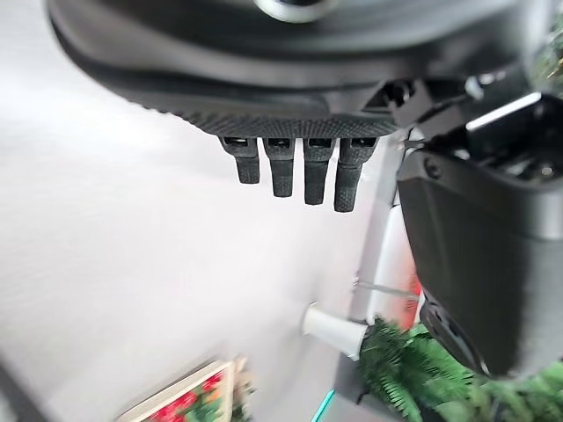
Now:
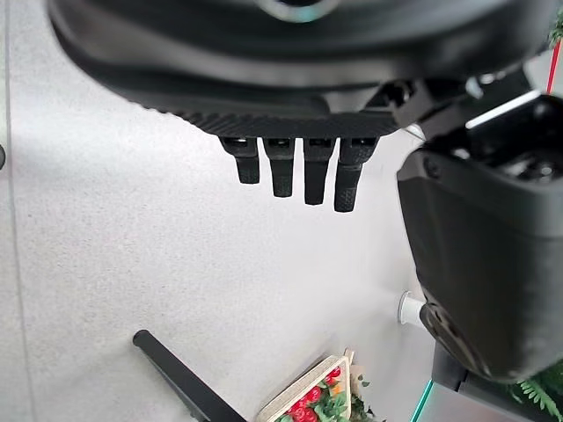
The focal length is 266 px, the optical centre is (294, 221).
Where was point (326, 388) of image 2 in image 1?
[202, 394]
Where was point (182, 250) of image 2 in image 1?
[26, 231]
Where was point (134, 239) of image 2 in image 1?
out of view
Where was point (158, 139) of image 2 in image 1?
[11, 107]
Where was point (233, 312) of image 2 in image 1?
[91, 307]
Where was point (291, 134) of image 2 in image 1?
on the gripper
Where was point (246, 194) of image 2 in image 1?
[126, 184]
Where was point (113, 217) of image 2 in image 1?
out of view
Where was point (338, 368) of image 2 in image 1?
[219, 374]
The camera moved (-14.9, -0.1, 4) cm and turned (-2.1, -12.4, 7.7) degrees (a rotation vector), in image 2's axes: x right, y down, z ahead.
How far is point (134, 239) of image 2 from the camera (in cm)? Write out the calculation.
Same point in image 1: out of view, so can't triangulate
Estimated depth ~ 48.6 cm
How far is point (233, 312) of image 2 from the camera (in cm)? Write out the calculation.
Same point in image 1: (91, 307)
Lens distortion: small
Corrected for the turn = (91, 307) rotated by (2.1, 12.4, -7.7) degrees = (182, 306)
Disparity in x = 182 - 233 = -51 px
Pixels from centre = 182 - 294 = -112 px
Depth = (focal length * move right - pixels from centre * move ahead) / disparity = (266 * (-14.9) - (-112) * 4) / (-51) = (-3963.4 - (-448)) / (-51) = -3515.4 / (-51) = 68.9 cm
